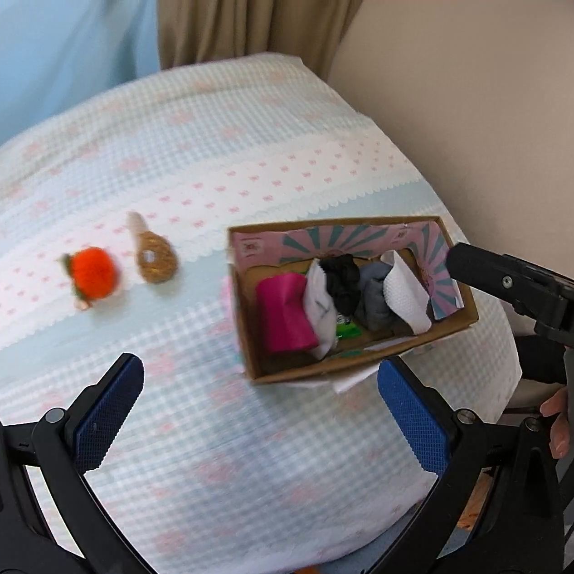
**If the brown knitted toy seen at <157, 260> were knocked straight sideways toward the farther of the photo's left and right edges, which edge would it head for, right or left?**
Right

**If the box drawn around the brown knitted toy is expanded until it covers the magenta leather pouch too, which vertical edge of the box stays where it was, the left or right one?**
Left

**Were the orange pom-pom fruit seen at <91, 269> and the magenta leather pouch swapped, would the camera then see the orange pom-pom fruit seen at <91, 269> to the right or left of the magenta leather pouch?**
Right

